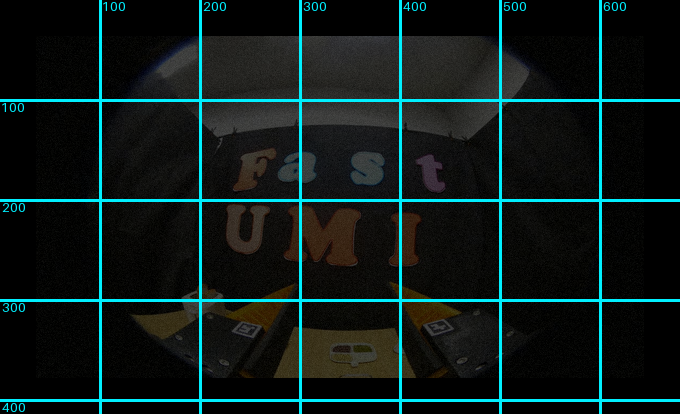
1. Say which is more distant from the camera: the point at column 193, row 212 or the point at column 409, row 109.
point at column 409, row 109
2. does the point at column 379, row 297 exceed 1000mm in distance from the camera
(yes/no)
No
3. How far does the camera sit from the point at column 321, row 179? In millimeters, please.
888
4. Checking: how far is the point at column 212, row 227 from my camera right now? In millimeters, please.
844
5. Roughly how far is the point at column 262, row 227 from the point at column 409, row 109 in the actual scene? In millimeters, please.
1600
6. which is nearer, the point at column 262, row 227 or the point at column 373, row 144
point at column 262, row 227
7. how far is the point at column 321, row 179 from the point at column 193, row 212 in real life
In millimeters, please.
863
